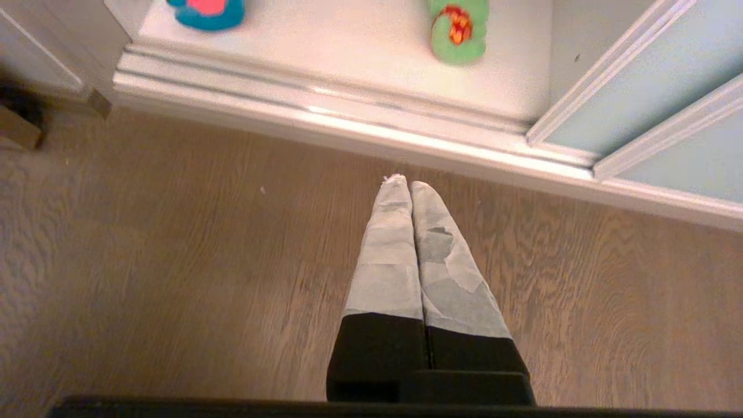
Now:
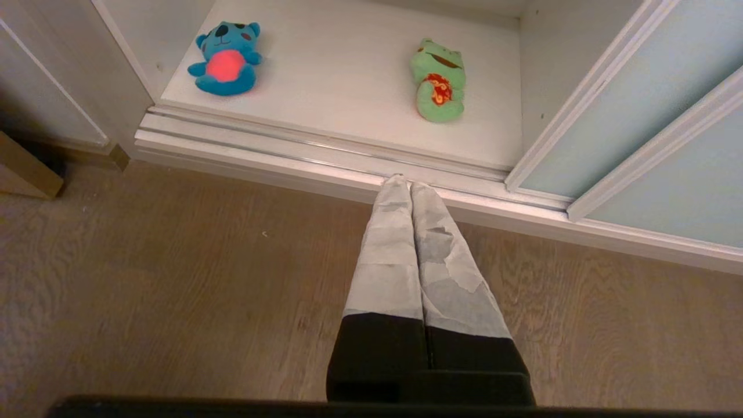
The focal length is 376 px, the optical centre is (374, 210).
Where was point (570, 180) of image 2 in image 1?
[602, 135]
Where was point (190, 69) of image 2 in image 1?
[169, 1]
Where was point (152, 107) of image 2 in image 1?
[129, 44]
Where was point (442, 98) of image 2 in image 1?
[461, 37]
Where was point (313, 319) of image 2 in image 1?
[316, 280]
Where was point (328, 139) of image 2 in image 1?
[329, 83]
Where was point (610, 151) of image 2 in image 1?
[655, 105]
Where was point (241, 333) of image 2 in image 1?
[241, 295]
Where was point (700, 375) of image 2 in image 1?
[715, 341]
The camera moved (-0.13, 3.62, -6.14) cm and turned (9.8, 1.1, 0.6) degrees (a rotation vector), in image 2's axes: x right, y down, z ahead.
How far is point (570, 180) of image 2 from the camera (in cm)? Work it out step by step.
In image 1: (602, 135)
Lens distortion: small
With the camera's turn undone = (602, 135) rotated by (-9.8, -1.1, -0.6) degrees = (588, 198)
Parallax in x = 588 - 570 = 18 px
Pixels from centre = 588 - 374 = 214 px
Depth = (focal length * move right - pixels from centre * move ahead) / parallax = (376 * (-0.13) - 214 * (-6.14)) / 18 = (-48.88 - (-1313.96)) / 18 = 1265.08 / 18 = 70.3 cm
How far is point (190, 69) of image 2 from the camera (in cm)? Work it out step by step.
In image 1: (169, 1)
Lens distortion: small
With the camera's turn undone = (169, 1) rotated by (-9.8, -1.1, -0.6) degrees = (173, 79)
Parallax in x = 173 - 190 = -17 px
Pixels from centre = 173 - 374 = -201 px
Depth = (focal length * move right - pixels from centre * move ahead) / parallax = (376 * (-0.13) - (-201) * (-6.14)) / (-17) = (-48.88 - 1234.14) / (-17) = -1283.02 / (-17) = 75.5 cm
